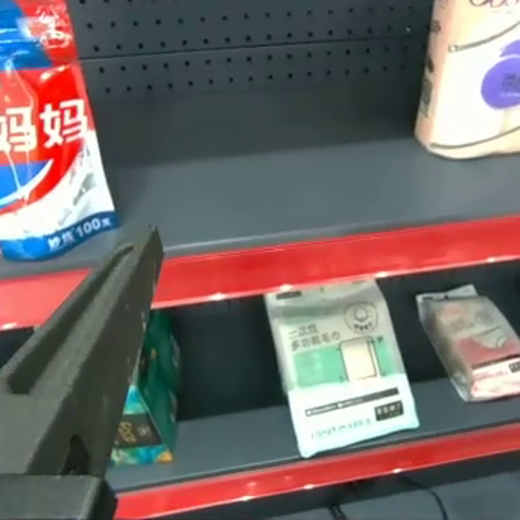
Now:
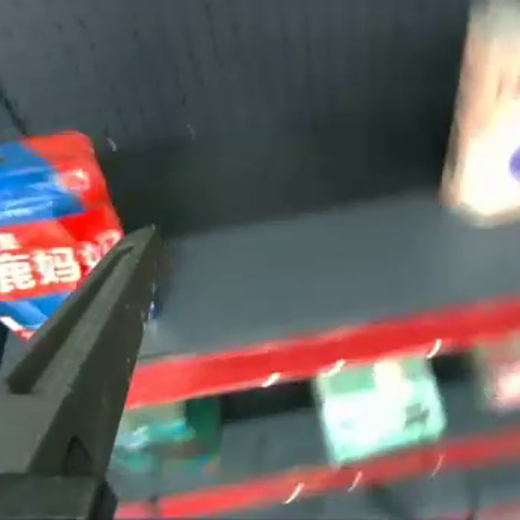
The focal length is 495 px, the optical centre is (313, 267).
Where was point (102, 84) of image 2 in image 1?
[82, 22]
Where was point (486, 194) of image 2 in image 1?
[459, 119]
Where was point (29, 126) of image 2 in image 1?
out of view
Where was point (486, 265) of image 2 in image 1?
[459, 192]
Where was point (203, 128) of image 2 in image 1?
[180, 80]
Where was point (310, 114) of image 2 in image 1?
[288, 76]
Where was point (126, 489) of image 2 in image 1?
hidden
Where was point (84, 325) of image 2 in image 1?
on the gripper
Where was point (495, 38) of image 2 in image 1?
out of view
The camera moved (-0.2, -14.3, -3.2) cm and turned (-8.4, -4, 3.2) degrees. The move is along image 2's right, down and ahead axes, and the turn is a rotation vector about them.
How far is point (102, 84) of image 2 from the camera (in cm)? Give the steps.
Same point in image 1: (82, 22)
Lens distortion: small
With the camera's turn undone = (82, 22) rotated by (8.4, 4, -3.2) degrees = (89, -53)
Parallax in y = -53 - 84 = -137 px
Pixels from centre = -53 - 267 = -320 px
Depth = (focal length * move down - pixels from centre * move ahead) / parallax = (495 * (-14.3) - (-320) * (-3.2)) / (-137) = (-7078.5 - 1024) / (-137) = -8102.5 / (-137) = 59.1 cm
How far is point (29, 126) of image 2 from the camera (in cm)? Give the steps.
Same point in image 1: out of view, so can't triangulate
Estimated depth: about 62.2 cm
